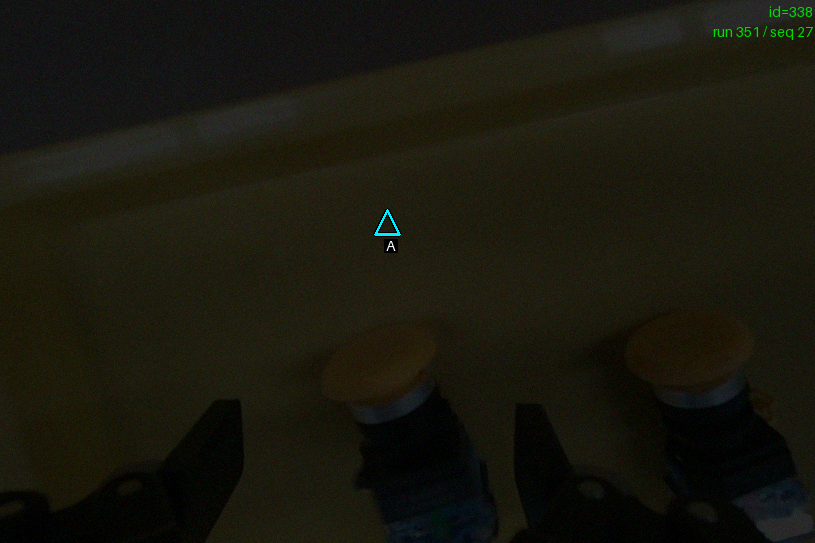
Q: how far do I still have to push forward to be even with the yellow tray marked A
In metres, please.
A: 0.035 metres.
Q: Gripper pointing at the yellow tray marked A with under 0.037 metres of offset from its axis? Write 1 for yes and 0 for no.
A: 0
